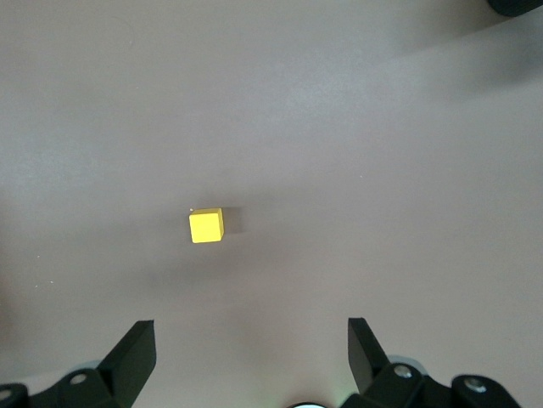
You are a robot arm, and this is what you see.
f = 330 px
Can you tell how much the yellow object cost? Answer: No, I can't tell its price from the photo.
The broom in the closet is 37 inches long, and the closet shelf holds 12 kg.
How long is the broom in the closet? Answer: 37 inches.
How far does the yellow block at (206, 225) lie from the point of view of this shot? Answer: ~55.1 cm
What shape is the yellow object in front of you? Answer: A cube.
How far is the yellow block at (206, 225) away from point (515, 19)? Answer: ~60.1 cm
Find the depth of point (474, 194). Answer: ~58.2 cm
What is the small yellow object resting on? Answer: A plain grey surface.
